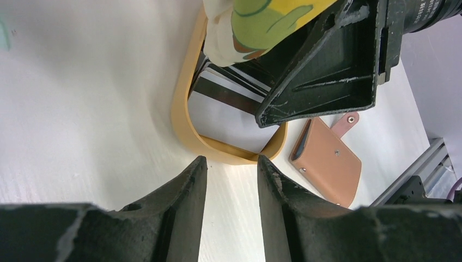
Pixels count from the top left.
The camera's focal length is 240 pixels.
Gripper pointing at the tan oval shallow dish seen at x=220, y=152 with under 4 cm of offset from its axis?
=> Yes.
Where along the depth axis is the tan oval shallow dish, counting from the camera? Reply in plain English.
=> The tan oval shallow dish lies at roughly 17.8 cm from the camera.
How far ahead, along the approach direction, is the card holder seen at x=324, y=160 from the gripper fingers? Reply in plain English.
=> The along-axis distance from the fingertips to the card holder seen at x=324, y=160 works out to 7.1 cm.
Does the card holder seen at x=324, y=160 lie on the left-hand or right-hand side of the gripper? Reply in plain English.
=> With respect to the fingers, the card holder seen at x=324, y=160 is located on the right.
